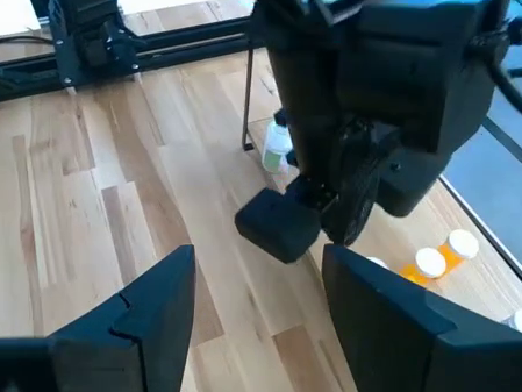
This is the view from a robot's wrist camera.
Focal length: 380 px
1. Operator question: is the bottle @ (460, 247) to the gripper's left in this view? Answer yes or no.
No
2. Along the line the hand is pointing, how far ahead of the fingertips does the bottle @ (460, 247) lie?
Approximately 21.0 centimetres
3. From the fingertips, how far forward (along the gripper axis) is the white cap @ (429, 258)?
Approximately 19.6 centimetres
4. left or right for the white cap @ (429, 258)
Right
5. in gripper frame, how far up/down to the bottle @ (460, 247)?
Down by 11.0 centimetres
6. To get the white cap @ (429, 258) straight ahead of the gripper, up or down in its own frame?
Down
